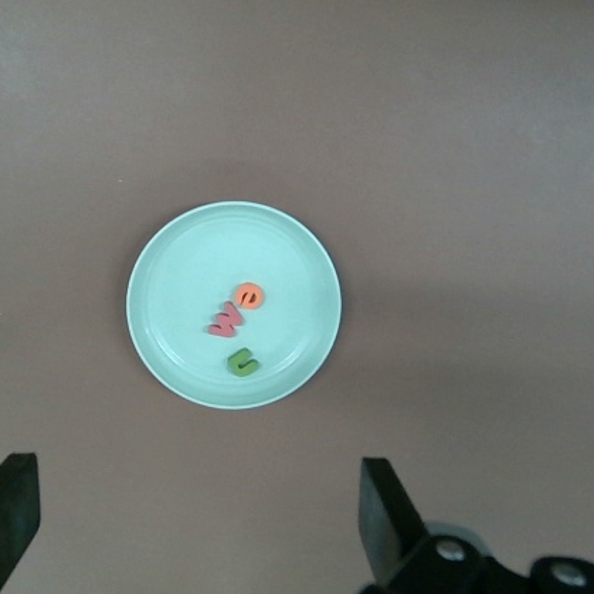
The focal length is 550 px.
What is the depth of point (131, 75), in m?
0.493
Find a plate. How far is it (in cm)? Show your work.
Location: (226, 245)
Opposite edges: (126, 305), (340, 305)
Span in pixels = 340 − 126 = 214 px
True span ≈ 20.0 cm
Depth = focal length × true span / span in pixels = 550 × 20.0 / 214 = 51.4 cm
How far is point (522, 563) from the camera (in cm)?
59.3
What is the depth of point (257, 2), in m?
0.483
